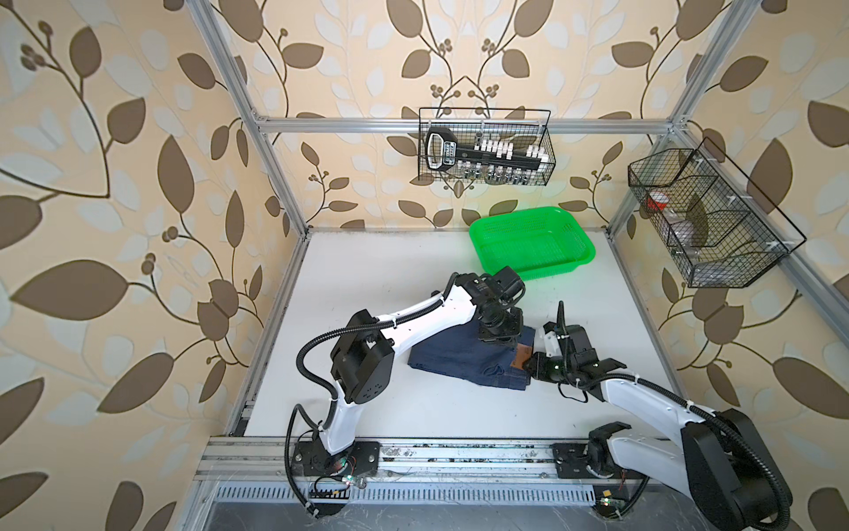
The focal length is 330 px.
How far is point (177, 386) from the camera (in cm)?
69.2
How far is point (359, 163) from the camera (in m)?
1.05
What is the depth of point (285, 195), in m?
1.13
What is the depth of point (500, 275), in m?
0.67
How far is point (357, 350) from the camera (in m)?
0.53
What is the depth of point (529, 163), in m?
0.84
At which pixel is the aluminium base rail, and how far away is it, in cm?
(241, 471), 74.1 cm
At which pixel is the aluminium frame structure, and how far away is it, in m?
(803, 271), 0.587 m
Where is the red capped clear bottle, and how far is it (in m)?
(658, 201), 0.824 m
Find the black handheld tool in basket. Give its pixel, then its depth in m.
(442, 152), 0.867 m
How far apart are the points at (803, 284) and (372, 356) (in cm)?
76.7
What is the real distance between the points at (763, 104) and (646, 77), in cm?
26.1
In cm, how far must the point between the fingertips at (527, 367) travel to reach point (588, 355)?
22.5
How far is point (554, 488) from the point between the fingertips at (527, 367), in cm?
27.3
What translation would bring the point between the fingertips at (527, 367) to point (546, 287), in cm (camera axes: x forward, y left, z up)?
17.0, -10.9, 20.5
